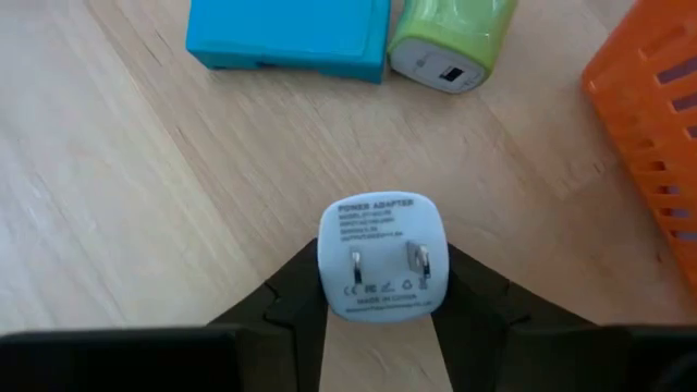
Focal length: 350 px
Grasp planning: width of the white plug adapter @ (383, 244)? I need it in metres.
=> It measures about 0.029 m.
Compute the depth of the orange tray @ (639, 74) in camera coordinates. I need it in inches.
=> Somewhere near 3.4 in.
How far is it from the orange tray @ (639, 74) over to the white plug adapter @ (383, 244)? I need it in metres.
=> Around 0.076 m.
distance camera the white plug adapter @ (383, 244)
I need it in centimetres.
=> Estimated at 8.1 cm.
